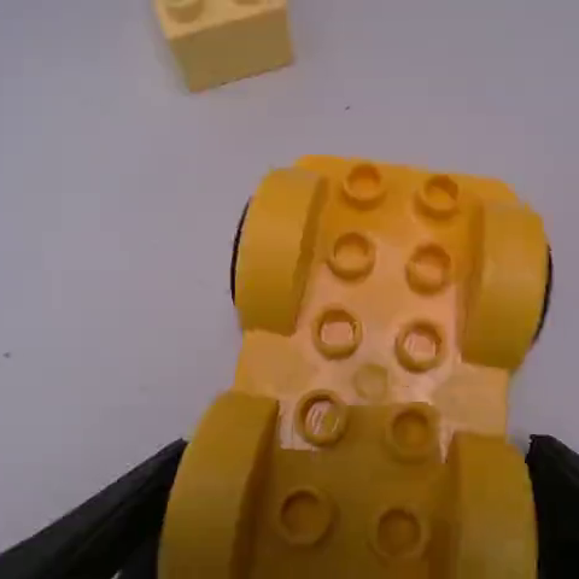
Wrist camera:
Question: Could you work out how far sideways the hand must move to line up with the yellow lego block at (x=223, y=41) in cm? Roughly is fine.
Answer: Lining my fingers up with the yellow lego block at (x=223, y=41) takes a sideways move of 4 cm to the left.

Question: What forward advance puts the fingertips level with the yellow lego block at (x=223, y=41) in cm? Roughly is fine.
Answer: The yellow lego block at (x=223, y=41) lies ahead of the gripper tips, along the gripper axis, by 7 cm.

Question: How far is the yellow lego block at (x=223, y=41) displaced vertically from the end effector's aim, in the end effector frame in cm? Roughly is fine.
Answer: In the end effector frame, the vertical misalignment between the approach axis and the yellow lego block at (x=223, y=41) is 8 cm up.

